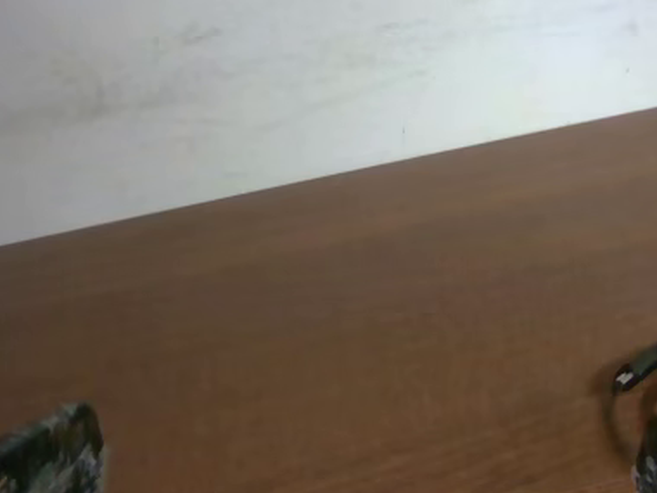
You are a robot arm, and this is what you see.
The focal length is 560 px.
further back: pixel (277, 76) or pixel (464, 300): pixel (277, 76)
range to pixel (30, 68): 570mm
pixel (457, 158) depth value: 611mm
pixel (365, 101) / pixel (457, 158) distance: 118mm
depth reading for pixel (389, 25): 572mm
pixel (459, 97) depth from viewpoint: 611mm
